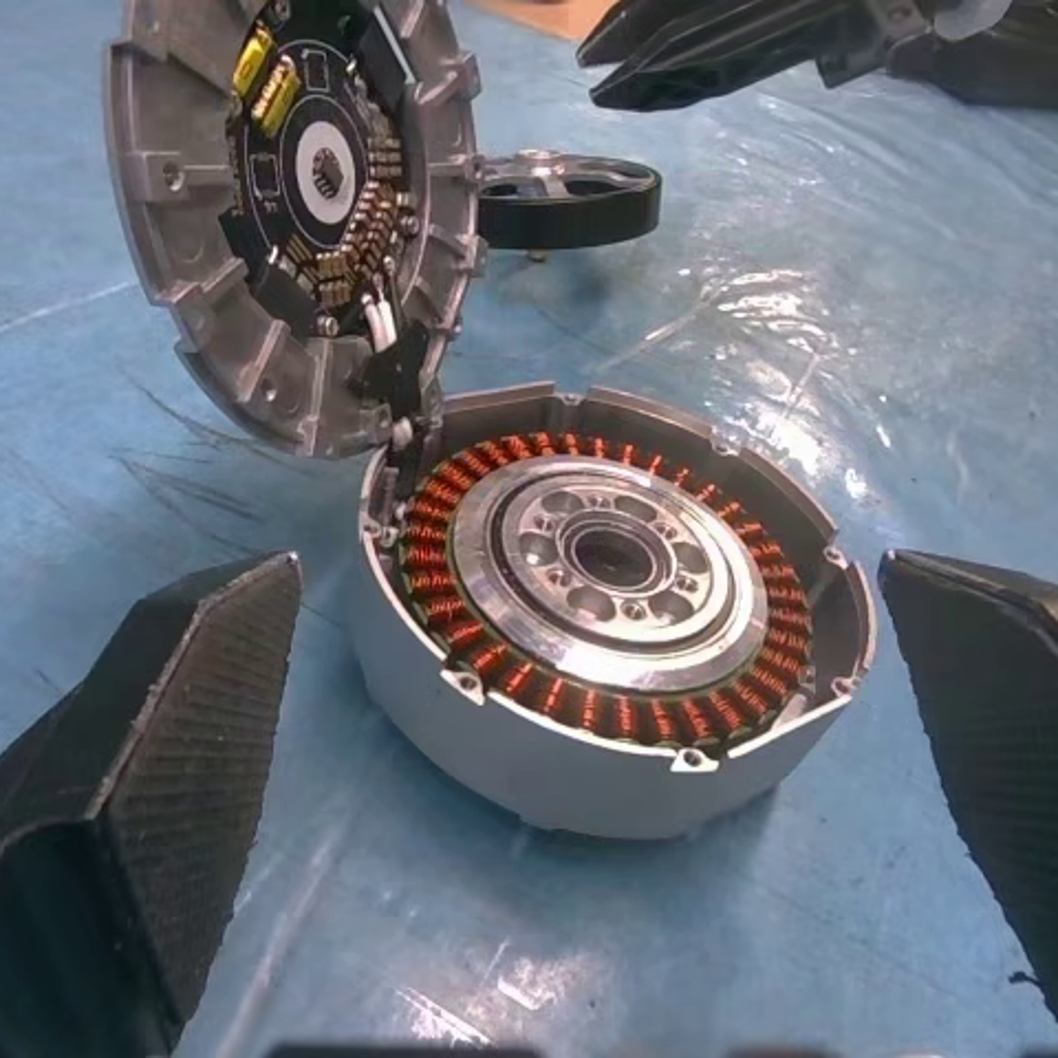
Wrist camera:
[request] Which way would a fan aimed from the shallow round silver motor housing at the lid push the air, right or left as seen by the camera?
[reply] left
[request] Would a robot that believes the lid is further left than the shallow round silver motor housing in this view be mistaken?
[reply] no
[request] Treating the picture as a map oriented with south at the top, which is further south: the shallow round silver motor housing or the lid?
[reply] the lid
[request] Discarding the one that sits lower in the picture, which of the lid or the shallow round silver motor housing is kept?
[reply] the lid
